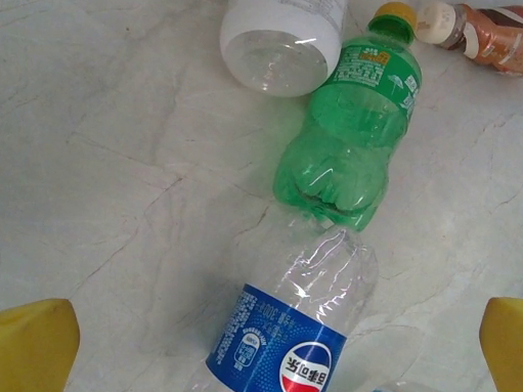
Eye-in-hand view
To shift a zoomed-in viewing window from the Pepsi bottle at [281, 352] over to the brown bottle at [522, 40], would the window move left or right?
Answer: Right.
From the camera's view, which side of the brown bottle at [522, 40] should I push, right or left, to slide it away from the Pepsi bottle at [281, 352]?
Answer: Left.
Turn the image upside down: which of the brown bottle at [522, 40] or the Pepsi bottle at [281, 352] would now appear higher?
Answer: The Pepsi bottle.
